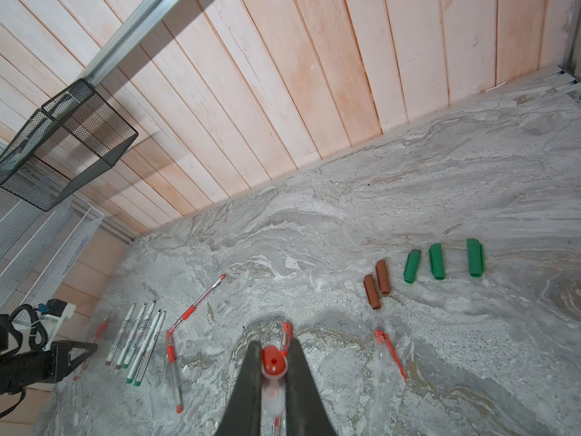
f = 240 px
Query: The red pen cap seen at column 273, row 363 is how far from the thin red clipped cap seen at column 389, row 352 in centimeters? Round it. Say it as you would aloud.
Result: Twenty-six centimetres
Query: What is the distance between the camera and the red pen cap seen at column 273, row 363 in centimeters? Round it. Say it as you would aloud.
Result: Eight centimetres
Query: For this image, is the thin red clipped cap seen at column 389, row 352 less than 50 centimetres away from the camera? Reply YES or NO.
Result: YES
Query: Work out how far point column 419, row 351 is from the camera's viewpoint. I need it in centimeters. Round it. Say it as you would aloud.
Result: Twenty-eight centimetres
